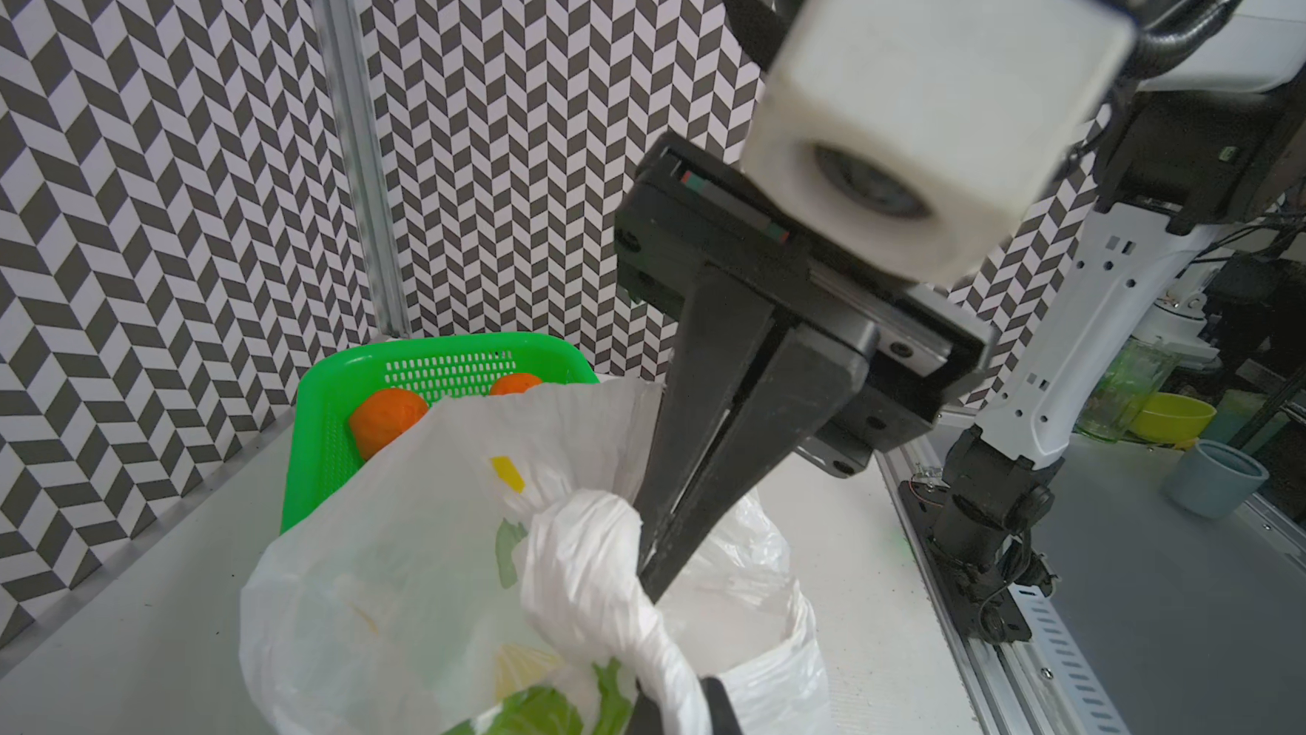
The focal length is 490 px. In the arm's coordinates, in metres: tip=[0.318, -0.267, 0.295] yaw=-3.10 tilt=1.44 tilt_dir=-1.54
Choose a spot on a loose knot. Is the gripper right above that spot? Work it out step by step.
Loose knot: at (596, 557)
Where the gripper would land: (659, 692)
Offset right in the image ≈ -0.013 m
Offset up in the image ≈ 0.016 m
Image right, in the arm's axes = (cos(yaw), sin(yaw)) = (cos(-3.10), sin(-3.10)) = (-0.999, -0.042)
Image up, in the arm's axes = (-sin(yaw), cos(yaw)) = (0.042, -0.999)
Move = offset right × image right + offset up × image up = -0.013 × (-0.999, -0.042) + 0.016 × (0.042, -0.999) = (0.014, -0.015) m
Target = tip + move = (0.318, -0.267) + (0.014, -0.015) = (0.332, -0.282) m
Distance to move = √(0.014² + (-0.015)²) = 0.021 m
Lined up (within 0.02 m)? 0.021 ≥ 0.02, so no
